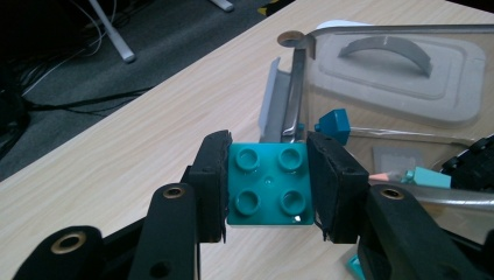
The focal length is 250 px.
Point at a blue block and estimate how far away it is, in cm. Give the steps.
Pixel: (269, 201)
Edge pixels: (270, 144), (270, 224)
Apparent span = 224 - 144 = 80 px
Actual span ≈ 3.2 cm
Distance = focal length · actual span / apparent span = 250 · 3.2 / 80 = 10.0 cm
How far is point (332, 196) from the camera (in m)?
0.08
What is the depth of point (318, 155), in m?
0.09
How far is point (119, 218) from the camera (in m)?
0.30
